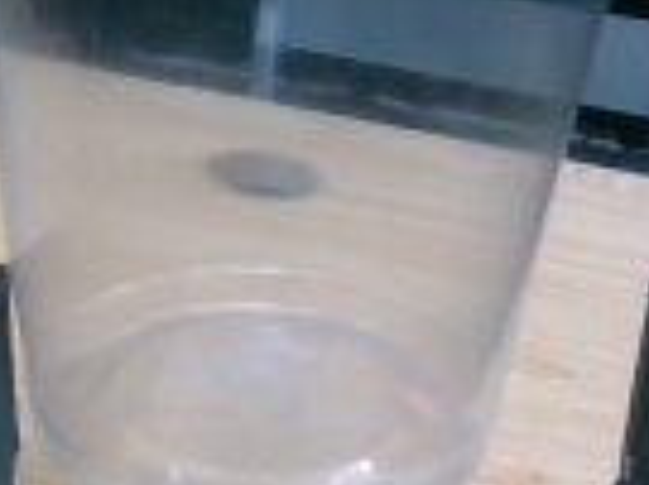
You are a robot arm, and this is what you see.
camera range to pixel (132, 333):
8.6 centimeters
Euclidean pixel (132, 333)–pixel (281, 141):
2.1 centimeters
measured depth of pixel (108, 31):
7.5 centimeters
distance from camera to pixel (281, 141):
7.8 centimeters
